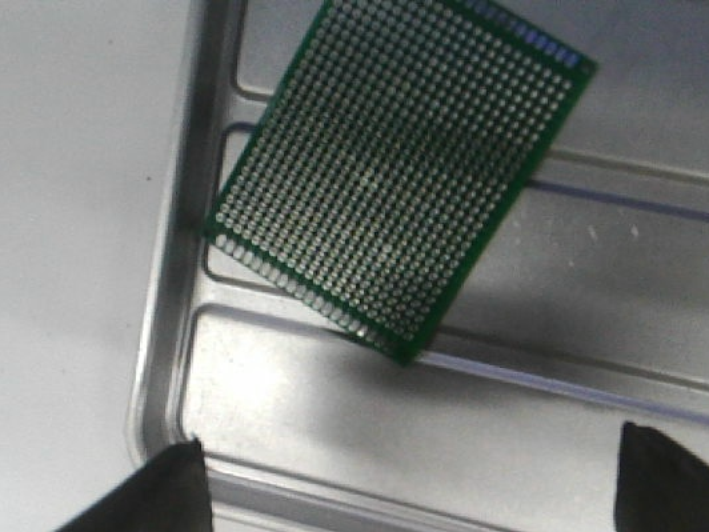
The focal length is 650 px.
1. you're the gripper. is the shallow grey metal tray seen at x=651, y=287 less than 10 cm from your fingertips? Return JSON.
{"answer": true}
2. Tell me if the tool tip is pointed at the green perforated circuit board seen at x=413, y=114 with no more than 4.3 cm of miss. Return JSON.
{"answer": false}
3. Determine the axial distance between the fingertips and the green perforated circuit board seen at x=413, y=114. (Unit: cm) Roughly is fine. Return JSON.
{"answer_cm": 6}
